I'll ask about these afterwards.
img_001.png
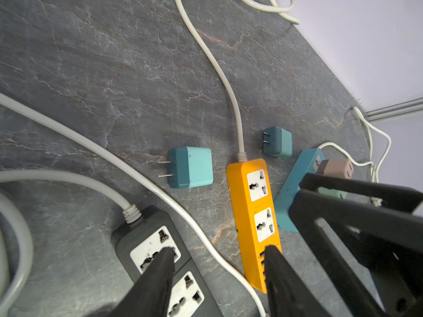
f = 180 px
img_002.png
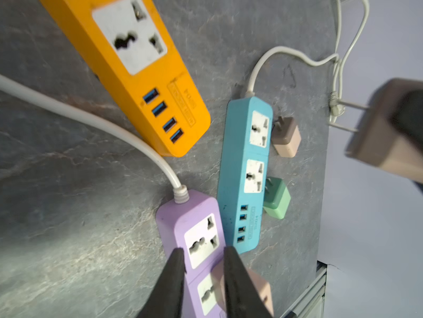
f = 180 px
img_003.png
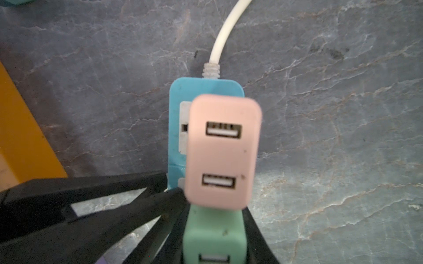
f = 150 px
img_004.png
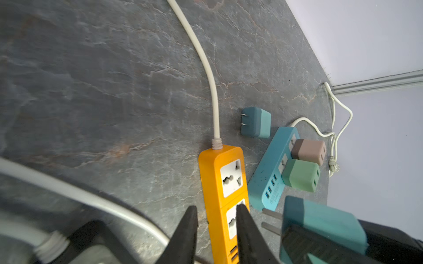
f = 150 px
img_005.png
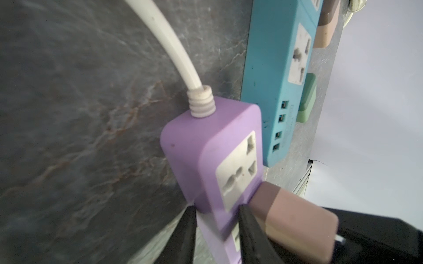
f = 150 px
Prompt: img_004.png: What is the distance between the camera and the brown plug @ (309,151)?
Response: From where the picture was taken, the brown plug @ (309,151) is about 25.5 centimeters away.

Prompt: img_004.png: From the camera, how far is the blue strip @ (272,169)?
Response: The distance between the lens and the blue strip @ (272,169) is 24.1 centimeters.

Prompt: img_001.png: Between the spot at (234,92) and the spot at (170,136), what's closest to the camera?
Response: Measured from the camera, the closer of the spot at (234,92) and the spot at (170,136) is the spot at (170,136).

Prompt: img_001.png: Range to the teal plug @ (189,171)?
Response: The picture puts the teal plug @ (189,171) at a depth of 18.7 centimeters.

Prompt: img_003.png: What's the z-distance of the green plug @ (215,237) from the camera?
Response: The camera sees the green plug @ (215,237) at a depth of 5.7 centimeters.

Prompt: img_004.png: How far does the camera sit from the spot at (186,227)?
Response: The estimated depth of the spot at (186,227) from the camera is 7.2 centimeters.

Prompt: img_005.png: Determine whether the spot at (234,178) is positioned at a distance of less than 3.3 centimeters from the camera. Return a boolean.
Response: false

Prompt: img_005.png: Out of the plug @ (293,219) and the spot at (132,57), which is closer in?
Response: Of the plug @ (293,219) and the spot at (132,57), the lower depth value goes to the spot at (132,57).

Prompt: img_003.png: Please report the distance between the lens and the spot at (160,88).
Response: Measured from the camera, the spot at (160,88) is 12.7 centimeters away.

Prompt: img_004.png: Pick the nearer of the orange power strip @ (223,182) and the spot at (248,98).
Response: Between the orange power strip @ (223,182) and the spot at (248,98), the one that comes first in depth is the orange power strip @ (223,182).

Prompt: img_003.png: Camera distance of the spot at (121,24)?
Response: The distance between the lens and the spot at (121,24) is 12.3 centimeters.

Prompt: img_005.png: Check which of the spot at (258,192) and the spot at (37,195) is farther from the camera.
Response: Of the spot at (258,192) and the spot at (37,195), the more remote from the camera is the spot at (258,192).

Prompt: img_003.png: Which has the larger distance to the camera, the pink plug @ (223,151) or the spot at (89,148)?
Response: Between the spot at (89,148) and the pink plug @ (223,151), the one that lies farther from the camera is the spot at (89,148).

